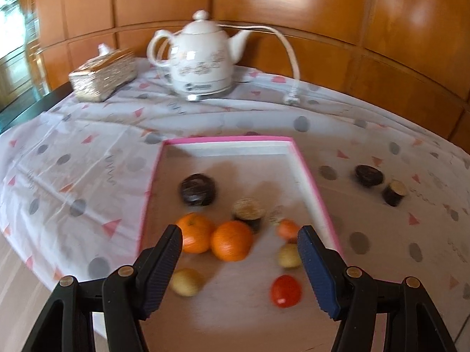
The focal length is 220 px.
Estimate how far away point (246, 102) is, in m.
0.411
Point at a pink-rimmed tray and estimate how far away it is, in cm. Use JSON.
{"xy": [308, 176], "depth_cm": 25.8}
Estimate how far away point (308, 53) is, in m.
0.462
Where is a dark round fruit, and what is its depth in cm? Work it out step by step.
Location: (198, 189)
Edge pixels: (179, 190), (216, 190)
Apparent span = 216 - 179 = 37 px
Real span ~ 4.3 cm
Depth = focal length * real span / apparent span = 220 * 4.3 / 37 = 25.6 cm
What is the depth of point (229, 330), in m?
0.152
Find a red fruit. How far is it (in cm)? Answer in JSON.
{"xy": [286, 292], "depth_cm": 16.1}
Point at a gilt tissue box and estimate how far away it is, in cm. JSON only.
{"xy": [104, 79], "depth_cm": 44.1}
